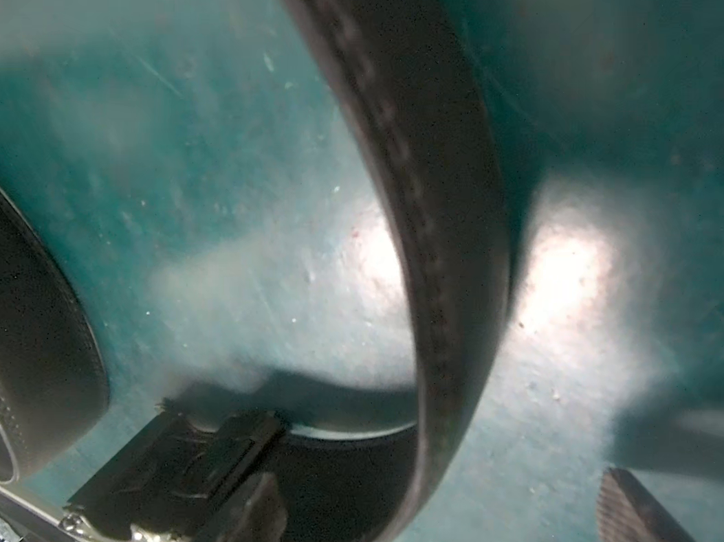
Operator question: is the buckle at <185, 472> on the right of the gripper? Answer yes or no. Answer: no
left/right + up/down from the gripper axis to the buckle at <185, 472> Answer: left by 7.9 cm and down by 4.2 cm
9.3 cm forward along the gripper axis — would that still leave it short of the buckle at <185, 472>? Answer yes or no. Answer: no
